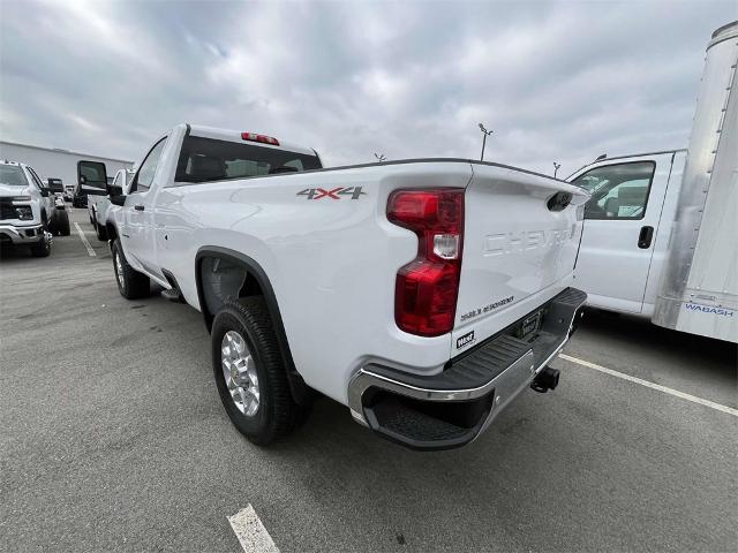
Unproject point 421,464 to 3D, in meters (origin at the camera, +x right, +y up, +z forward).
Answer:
(0.31, -1.12, 2.16)

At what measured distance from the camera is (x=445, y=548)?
166 cm

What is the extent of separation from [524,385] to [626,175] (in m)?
3.56

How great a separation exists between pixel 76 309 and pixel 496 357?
17.8ft

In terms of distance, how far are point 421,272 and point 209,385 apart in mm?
2395

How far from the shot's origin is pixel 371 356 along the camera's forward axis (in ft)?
4.74

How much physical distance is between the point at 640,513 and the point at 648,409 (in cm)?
130

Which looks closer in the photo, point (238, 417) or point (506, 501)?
point (506, 501)

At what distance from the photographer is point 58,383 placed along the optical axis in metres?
2.92

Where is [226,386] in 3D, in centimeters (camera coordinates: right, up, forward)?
(-95, -73, 242)

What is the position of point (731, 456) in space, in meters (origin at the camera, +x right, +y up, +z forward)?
(2.38, -1.18, 2.38)

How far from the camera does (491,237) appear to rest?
4.99ft

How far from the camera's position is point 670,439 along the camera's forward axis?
253cm

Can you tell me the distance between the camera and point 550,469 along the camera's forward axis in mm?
2178

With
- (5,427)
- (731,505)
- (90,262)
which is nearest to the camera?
(731,505)

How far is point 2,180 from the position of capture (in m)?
7.84

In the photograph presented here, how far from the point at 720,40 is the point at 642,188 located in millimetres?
1351

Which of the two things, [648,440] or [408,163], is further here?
[648,440]

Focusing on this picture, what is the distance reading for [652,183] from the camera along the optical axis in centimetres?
377

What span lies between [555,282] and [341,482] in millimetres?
1768

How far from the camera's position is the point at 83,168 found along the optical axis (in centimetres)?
1054

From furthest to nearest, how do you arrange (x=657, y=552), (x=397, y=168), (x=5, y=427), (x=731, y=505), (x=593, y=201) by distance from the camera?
(x=593, y=201)
(x=5, y=427)
(x=731, y=505)
(x=657, y=552)
(x=397, y=168)

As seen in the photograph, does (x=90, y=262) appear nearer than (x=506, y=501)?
No
